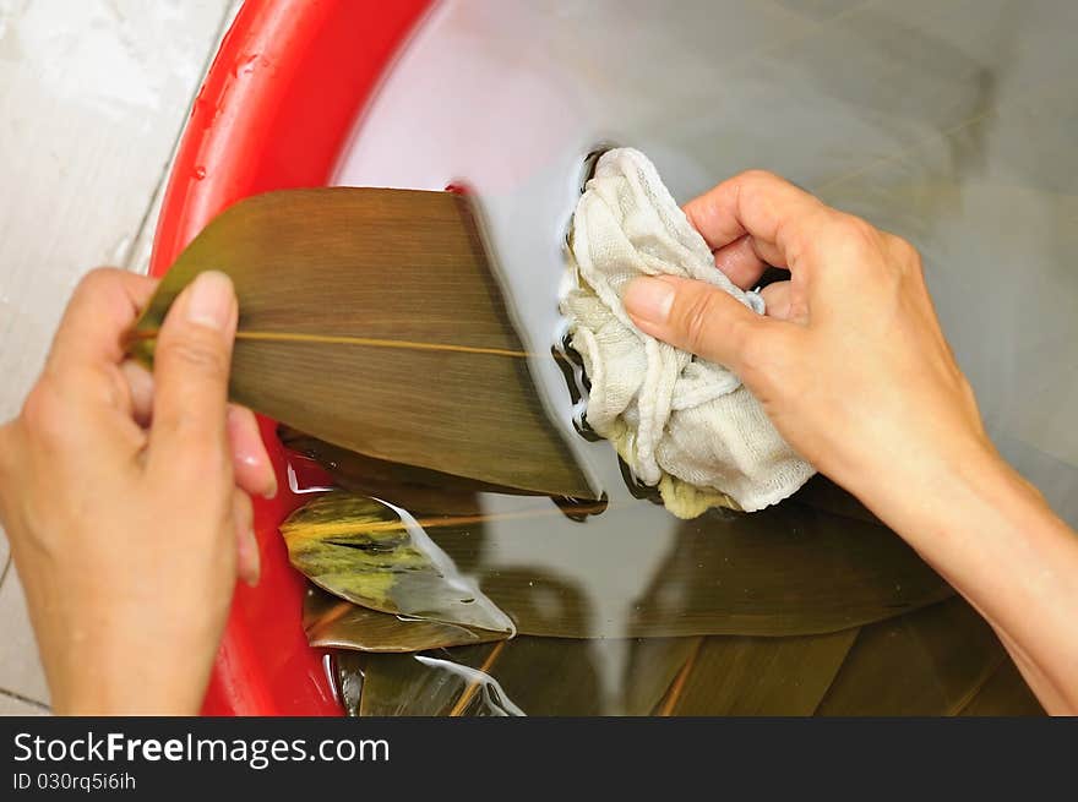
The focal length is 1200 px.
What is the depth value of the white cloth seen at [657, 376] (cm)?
36.9
